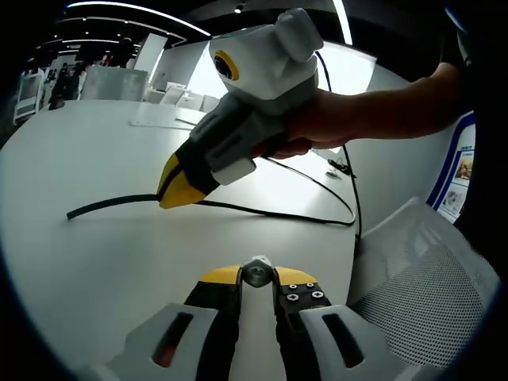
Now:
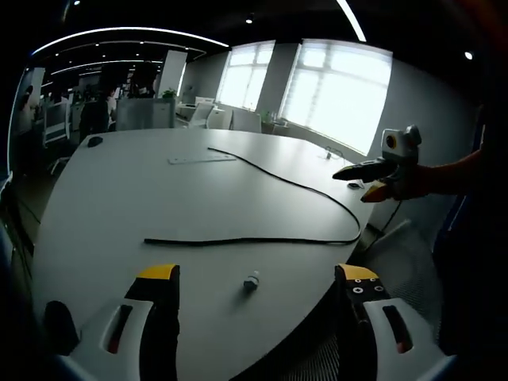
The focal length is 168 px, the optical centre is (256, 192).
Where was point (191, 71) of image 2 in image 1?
[167, 58]
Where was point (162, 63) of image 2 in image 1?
[140, 47]
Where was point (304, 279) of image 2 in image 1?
[316, 268]
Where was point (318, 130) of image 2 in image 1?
hidden
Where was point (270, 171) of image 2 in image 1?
hidden
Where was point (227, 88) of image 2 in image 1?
[200, 77]
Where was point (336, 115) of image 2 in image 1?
hidden
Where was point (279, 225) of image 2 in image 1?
[266, 197]
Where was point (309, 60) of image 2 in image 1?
hidden
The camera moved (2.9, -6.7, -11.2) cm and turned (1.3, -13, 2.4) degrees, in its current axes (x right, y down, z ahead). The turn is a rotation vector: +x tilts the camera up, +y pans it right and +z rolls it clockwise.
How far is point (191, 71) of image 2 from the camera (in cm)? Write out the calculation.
Same point in image 1: (167, 58)
Lens distortion: too large to triangulate
Depth by eye ~ 560.5 cm
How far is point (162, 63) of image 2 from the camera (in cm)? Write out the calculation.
Same point in image 1: (140, 47)
Lens distortion: too large to triangulate
Depth by eye ~ 418.4 cm
